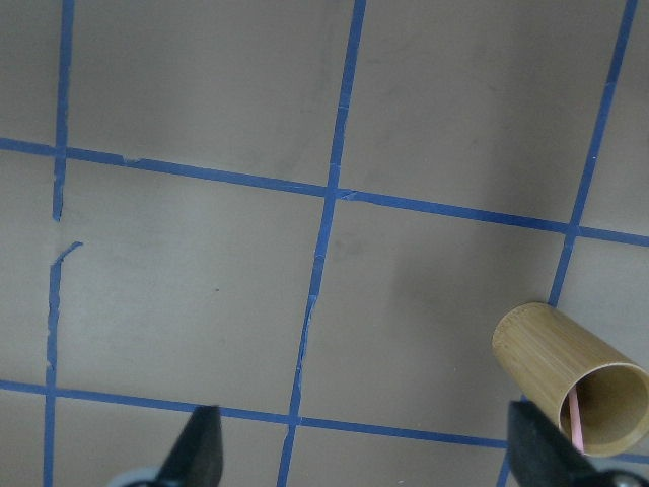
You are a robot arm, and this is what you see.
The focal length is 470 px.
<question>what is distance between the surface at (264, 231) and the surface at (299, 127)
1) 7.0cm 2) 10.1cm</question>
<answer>2</answer>
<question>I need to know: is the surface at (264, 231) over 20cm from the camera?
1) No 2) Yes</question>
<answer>2</answer>
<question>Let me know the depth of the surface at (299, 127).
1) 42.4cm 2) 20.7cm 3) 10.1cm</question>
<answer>1</answer>
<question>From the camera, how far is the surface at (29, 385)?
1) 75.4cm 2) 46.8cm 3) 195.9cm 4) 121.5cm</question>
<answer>2</answer>
